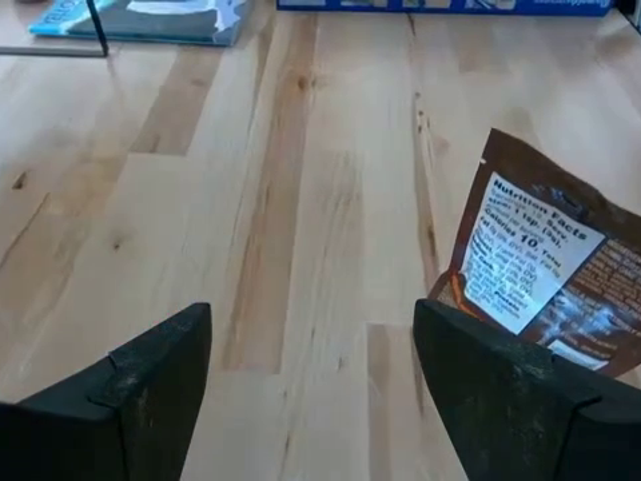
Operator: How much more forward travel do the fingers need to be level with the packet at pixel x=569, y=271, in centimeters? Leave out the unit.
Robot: 4.0
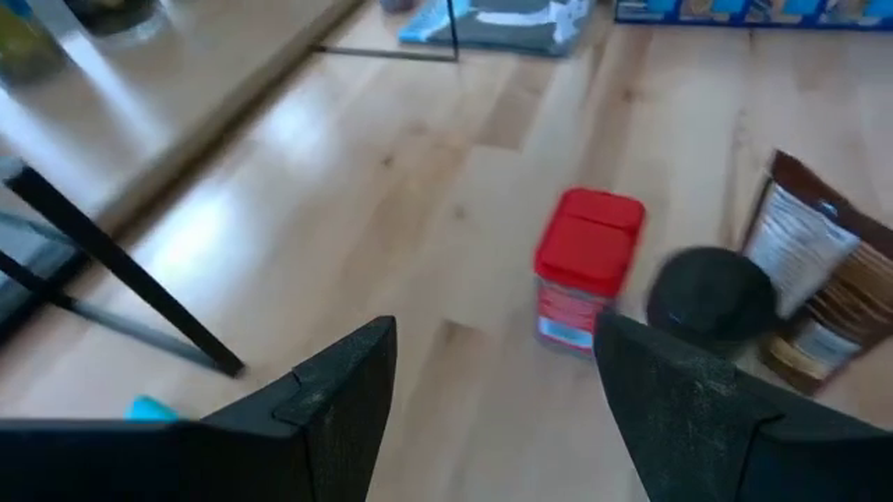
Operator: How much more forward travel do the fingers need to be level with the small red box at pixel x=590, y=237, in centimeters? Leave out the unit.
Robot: 12.4
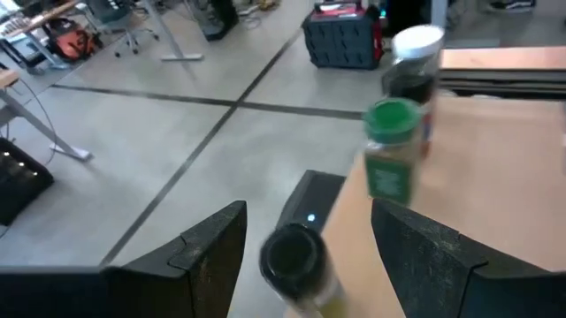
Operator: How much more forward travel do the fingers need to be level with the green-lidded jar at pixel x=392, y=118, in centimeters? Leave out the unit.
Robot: 13.1
